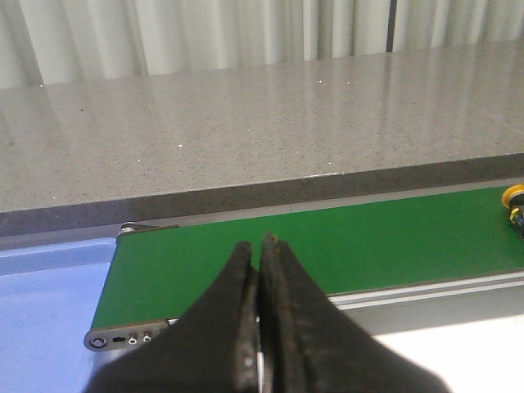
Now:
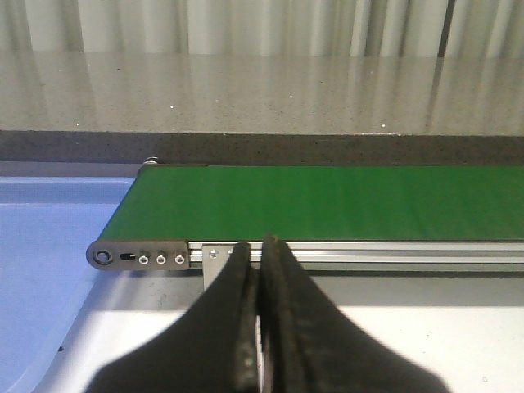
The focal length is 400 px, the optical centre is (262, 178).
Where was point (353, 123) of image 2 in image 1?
[304, 162]
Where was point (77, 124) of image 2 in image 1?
[53, 197]
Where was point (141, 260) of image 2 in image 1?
[130, 341]
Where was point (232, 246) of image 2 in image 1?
hidden
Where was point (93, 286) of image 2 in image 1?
[94, 364]
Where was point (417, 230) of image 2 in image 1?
[356, 280]
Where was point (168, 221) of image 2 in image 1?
[149, 299]
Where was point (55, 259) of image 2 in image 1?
[55, 333]
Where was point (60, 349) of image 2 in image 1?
out of view
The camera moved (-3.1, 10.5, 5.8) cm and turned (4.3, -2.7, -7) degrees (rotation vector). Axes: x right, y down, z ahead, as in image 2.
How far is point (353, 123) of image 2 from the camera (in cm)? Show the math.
Match in image 1: (304, 162)
Lens distortion: small
Corrected for the turn = (304, 162) rotated by (-4.3, 2.7, 7) degrees = (323, 198)
Parallax in y = 198 - 123 = 75 px
Pixels from centre = 198 - 178 = 20 px
Depth = (focal length · move down - pixels from centre · move ahead) / parallax = (400 · 10.5 - 20 · 5.8) / 75 = (4200 - 116) / 75 = 4084 / 75 = 54.5 cm
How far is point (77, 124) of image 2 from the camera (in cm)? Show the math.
Match in image 1: (53, 197)
Lens distortion: small
Corrected for the turn = (53, 197) rotated by (-4.3, 2.7, 7) degrees = (73, 202)
Parallax in y = 202 - 124 = 78 px
Pixels from centre = 202 - 178 = 24 px
Depth = (focal length · move down - pixels from centre · move ahead) / parallax = (400 · 10.5 - 24 · 5.8) / 78 = (4200 - 139.2) / 78 = 4060.8 / 78 = 52.1 cm
